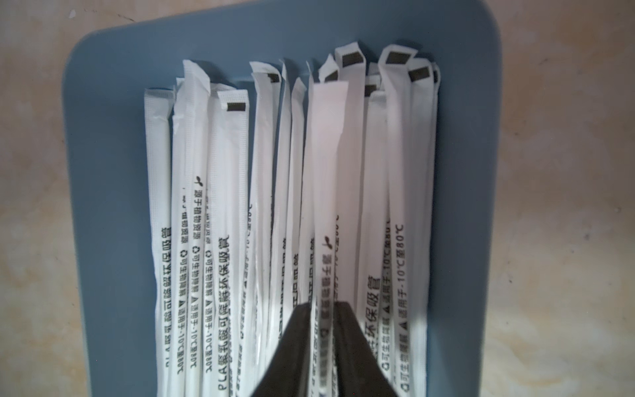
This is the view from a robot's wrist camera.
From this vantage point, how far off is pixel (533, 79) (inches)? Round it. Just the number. 4
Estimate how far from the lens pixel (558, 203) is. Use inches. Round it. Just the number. 4
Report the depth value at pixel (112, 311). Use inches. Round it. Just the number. 5
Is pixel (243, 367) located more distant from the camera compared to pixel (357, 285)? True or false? True
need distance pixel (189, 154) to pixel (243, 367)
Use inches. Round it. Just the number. 5
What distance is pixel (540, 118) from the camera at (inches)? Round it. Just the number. 4
